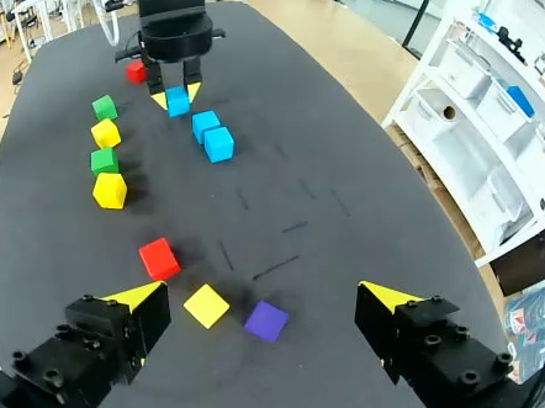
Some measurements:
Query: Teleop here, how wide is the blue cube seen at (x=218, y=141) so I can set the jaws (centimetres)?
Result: 3.7
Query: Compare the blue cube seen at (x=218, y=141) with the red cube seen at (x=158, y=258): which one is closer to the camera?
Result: red cube
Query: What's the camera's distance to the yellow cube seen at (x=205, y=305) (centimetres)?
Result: 21.2
